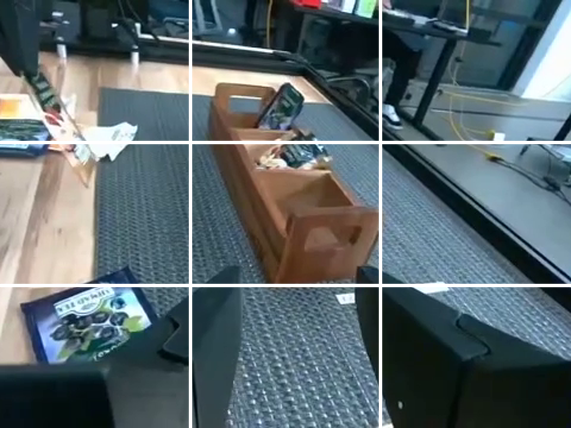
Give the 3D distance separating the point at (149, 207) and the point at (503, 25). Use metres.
About 4.956 meters.
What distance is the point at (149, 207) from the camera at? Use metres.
0.319 meters, roughly.
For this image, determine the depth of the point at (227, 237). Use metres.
Approximately 0.312 meters.
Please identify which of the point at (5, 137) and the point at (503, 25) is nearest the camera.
Going with the point at (5, 137).
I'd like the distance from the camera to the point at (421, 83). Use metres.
About 3.863 meters from the camera.
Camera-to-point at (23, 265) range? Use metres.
The depth is 0.241 meters.
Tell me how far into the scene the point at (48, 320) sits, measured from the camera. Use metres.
About 0.211 meters from the camera.
